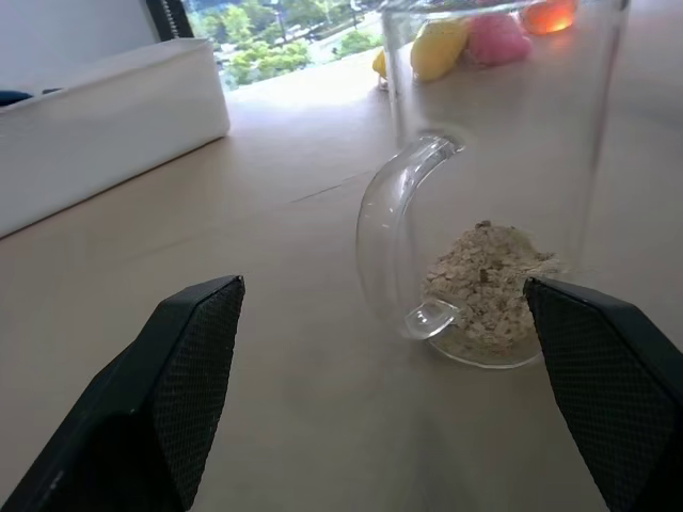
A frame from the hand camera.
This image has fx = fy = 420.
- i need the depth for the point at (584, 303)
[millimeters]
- The camera is 78 mm from the point at (584, 303).
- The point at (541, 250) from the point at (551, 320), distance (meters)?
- Close to 0.068 m.
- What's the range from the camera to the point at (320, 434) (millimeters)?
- About 117 mm from the camera.
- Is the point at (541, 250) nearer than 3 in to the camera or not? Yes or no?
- No
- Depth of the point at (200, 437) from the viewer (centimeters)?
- Around 7.1 cm.
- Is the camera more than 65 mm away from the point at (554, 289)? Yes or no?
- Yes
